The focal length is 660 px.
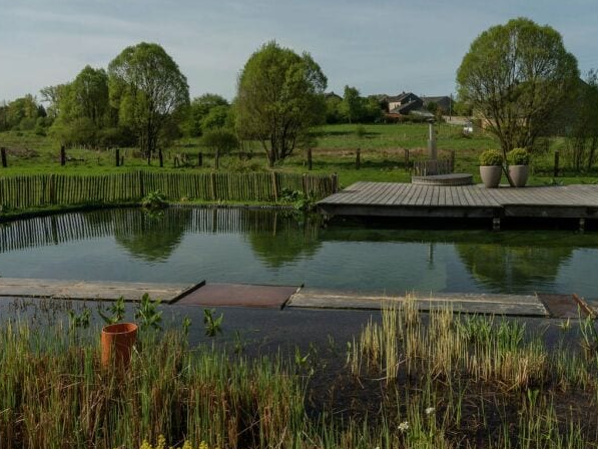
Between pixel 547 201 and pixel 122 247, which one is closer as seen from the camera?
pixel 122 247

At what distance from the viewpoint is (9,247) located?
41.3 feet

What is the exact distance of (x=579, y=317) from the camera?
6290mm

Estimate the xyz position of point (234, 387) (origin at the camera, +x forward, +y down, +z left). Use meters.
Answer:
(4.04, 0.96, 0.37)

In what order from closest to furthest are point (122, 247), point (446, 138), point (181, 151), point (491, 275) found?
point (491, 275) < point (122, 247) < point (181, 151) < point (446, 138)

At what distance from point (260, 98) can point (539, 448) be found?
80.6ft

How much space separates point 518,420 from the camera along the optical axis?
4.06 m

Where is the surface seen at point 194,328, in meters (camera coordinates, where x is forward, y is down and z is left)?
(6.37, 0.96, 0.95)

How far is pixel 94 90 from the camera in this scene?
3406 cm

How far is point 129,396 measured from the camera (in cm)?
388

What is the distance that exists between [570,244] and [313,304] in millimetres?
7710

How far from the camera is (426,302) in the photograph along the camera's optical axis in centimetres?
689

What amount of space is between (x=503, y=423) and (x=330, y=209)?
11.5 meters

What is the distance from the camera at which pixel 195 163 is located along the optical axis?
94.0 feet

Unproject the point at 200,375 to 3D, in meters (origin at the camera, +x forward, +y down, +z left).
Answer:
(4.14, 0.90, 0.58)

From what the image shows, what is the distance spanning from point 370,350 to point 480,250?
7413mm

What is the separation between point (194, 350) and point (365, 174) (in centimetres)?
2037

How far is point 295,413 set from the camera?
3.95 metres

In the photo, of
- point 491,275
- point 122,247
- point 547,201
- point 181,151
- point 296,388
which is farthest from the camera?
point 181,151

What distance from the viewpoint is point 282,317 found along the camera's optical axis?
263 inches

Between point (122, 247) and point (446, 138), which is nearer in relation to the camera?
point (122, 247)

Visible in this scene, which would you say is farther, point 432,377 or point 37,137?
point 37,137

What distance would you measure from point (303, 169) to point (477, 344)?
71.9 feet
